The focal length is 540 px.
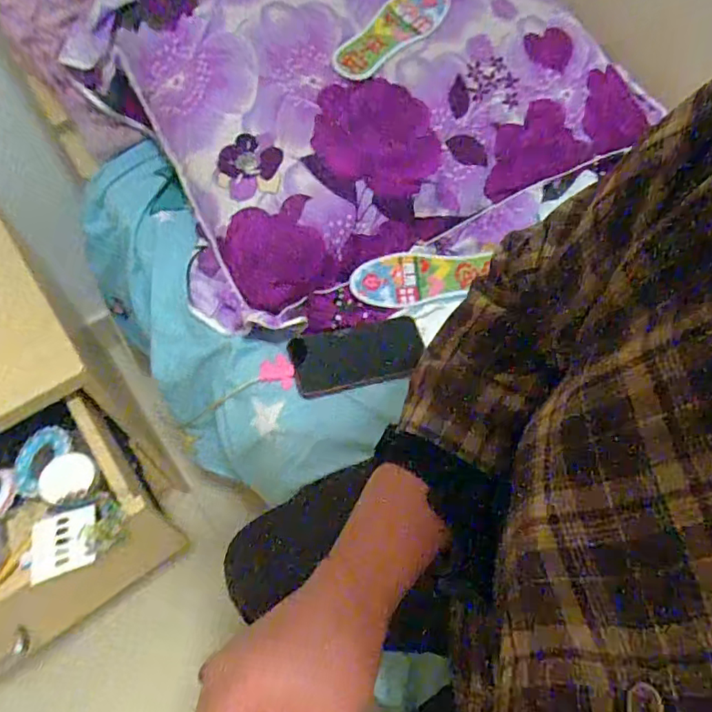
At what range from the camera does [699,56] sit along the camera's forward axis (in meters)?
0.806

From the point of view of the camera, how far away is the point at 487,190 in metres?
0.733

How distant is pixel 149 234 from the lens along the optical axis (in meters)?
0.712

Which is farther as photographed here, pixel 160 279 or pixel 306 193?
pixel 160 279

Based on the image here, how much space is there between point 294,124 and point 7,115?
0.367m

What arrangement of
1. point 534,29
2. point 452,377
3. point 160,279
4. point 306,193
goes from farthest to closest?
point 534,29 > point 160,279 > point 306,193 > point 452,377

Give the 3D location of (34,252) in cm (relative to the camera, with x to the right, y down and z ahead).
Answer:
(-46.0, -15.1, 79.8)

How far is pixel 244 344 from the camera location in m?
0.631

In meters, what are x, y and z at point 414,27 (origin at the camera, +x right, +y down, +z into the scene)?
(0.080, -0.443, 0.713)

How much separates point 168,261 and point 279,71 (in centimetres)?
27.1

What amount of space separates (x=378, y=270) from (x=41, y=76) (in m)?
0.471

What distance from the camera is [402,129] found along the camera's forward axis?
2.196ft

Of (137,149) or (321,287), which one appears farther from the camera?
(137,149)

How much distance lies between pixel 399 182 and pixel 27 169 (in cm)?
49.7

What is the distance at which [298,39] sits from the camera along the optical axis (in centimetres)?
68.1

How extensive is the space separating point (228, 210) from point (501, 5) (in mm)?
521

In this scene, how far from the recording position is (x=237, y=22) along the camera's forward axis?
0.643 meters

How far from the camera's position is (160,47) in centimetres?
64.2

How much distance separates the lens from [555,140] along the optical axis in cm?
75.8

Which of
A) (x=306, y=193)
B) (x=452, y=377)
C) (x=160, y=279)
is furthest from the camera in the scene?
(x=160, y=279)

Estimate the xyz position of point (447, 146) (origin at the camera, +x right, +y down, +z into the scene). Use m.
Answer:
(0.121, -0.276, 0.698)

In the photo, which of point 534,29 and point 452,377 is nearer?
point 452,377

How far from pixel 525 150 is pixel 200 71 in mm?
437
